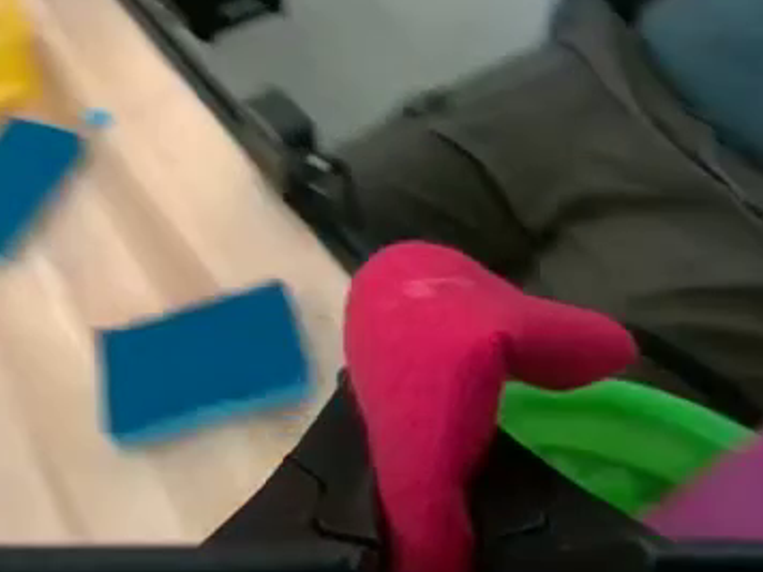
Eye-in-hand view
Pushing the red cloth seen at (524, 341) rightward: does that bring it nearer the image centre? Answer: no
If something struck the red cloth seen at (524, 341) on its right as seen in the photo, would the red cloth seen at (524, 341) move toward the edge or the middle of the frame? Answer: the middle
